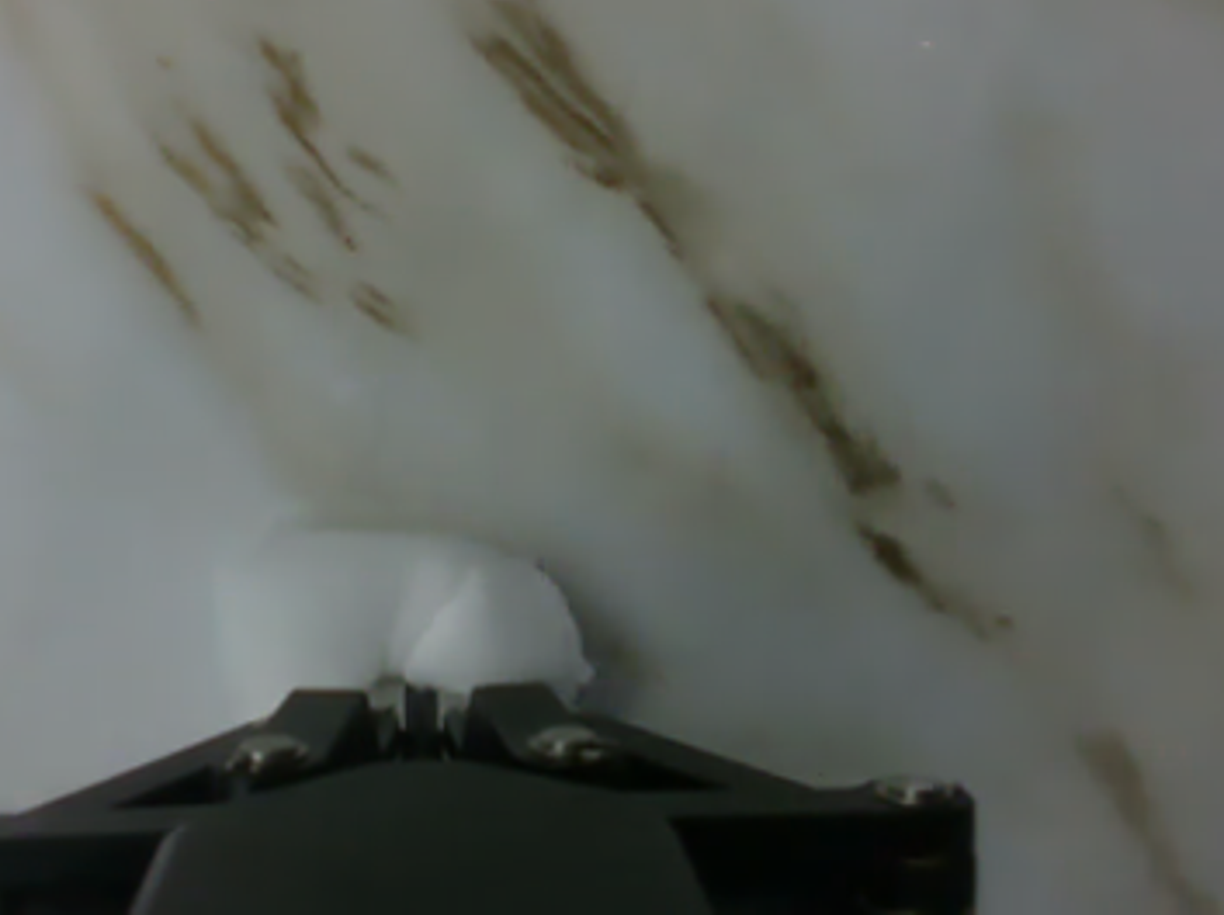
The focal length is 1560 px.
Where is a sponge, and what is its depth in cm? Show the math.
Location: (355, 608)
Opposite edges: (219, 624), (565, 608)
Apparent span = sqrt((565 - 219)^2 + (624 - 608)^2) = 346 px
Real span ≈ 5.9 cm
Depth = focal length * real span / apparent span = 1560 * 5.9 / 346 = 26.6 cm
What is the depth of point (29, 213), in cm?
27.1
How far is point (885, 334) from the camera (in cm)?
25.2
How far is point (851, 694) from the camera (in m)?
0.26
